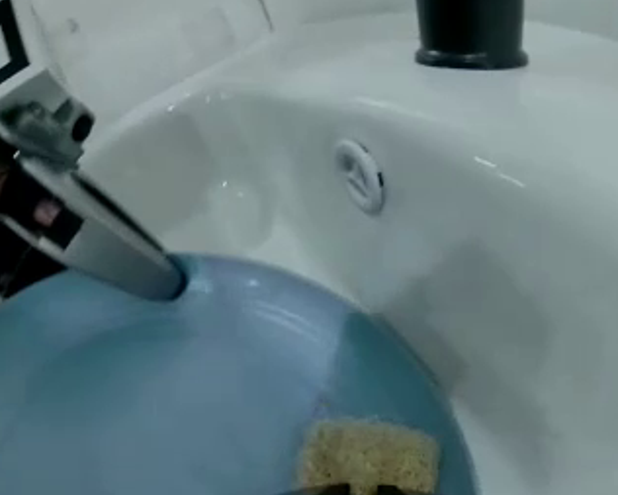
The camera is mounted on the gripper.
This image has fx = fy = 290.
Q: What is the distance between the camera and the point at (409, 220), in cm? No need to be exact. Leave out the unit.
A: 10
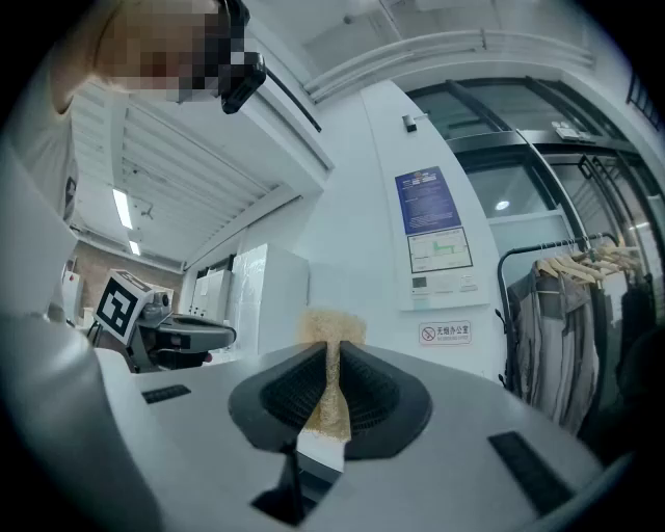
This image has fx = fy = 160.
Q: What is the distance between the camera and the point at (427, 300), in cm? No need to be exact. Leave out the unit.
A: 67
